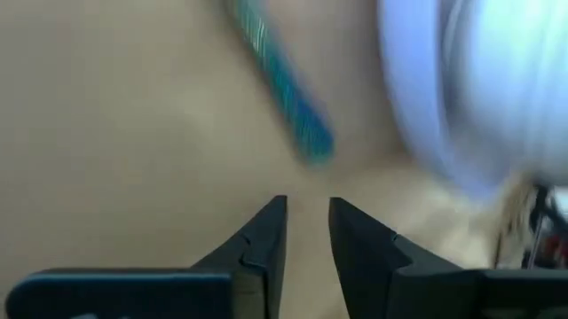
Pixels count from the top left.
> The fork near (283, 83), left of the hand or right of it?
Left.
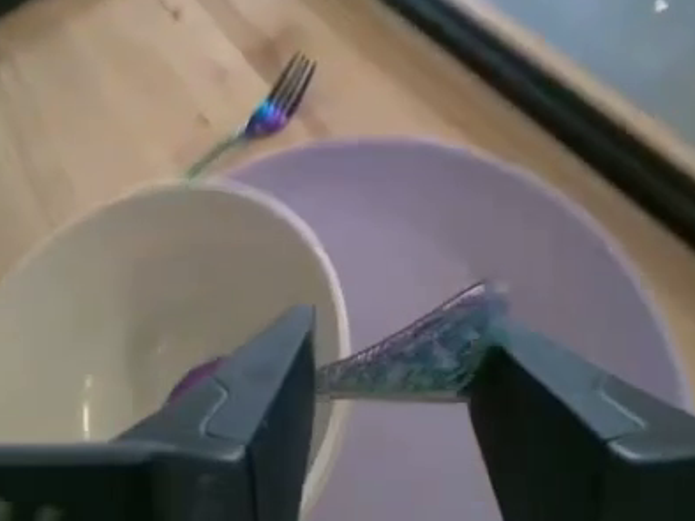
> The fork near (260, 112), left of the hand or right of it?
Left.
